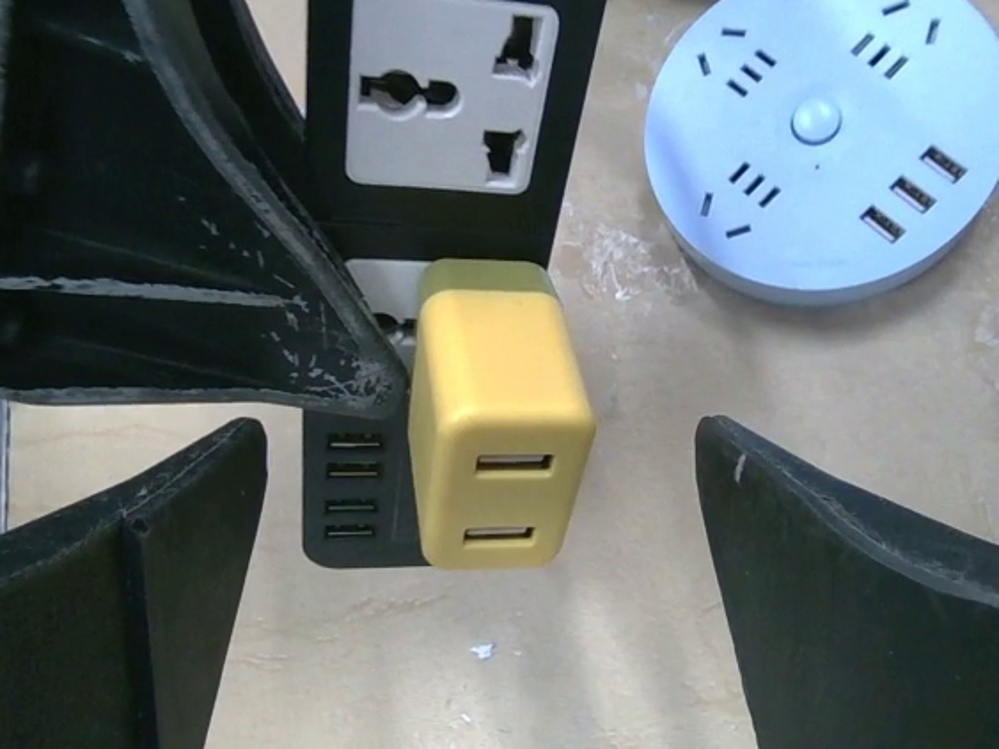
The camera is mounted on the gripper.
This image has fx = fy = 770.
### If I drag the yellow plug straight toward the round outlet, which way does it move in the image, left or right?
right

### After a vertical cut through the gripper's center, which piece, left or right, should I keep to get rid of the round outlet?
left

